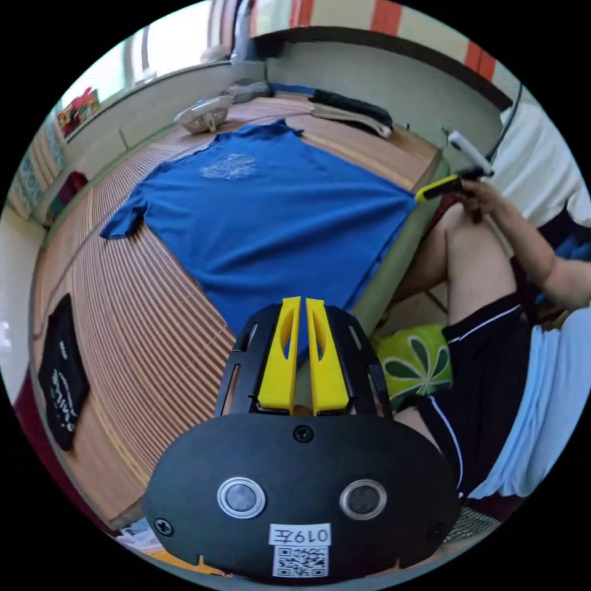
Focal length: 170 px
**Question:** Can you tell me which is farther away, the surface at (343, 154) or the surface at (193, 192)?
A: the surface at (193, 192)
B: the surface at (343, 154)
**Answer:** B: the surface at (343, 154)

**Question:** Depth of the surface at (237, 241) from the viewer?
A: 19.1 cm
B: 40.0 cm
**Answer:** B: 40.0 cm

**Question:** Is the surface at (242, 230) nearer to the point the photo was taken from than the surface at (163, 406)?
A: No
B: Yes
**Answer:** A: No

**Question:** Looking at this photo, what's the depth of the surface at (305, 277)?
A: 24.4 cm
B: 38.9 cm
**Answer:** B: 38.9 cm

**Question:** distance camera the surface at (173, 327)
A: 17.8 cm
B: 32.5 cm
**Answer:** B: 32.5 cm

